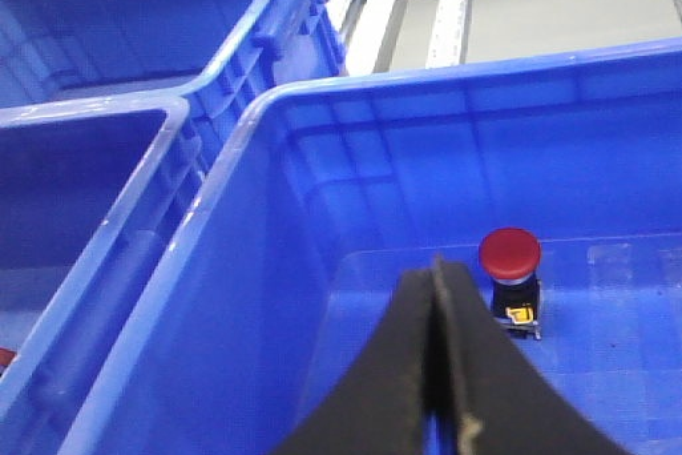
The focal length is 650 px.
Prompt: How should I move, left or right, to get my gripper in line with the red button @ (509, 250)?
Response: right

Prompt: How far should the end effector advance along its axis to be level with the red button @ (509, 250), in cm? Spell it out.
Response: twenty-six centimetres

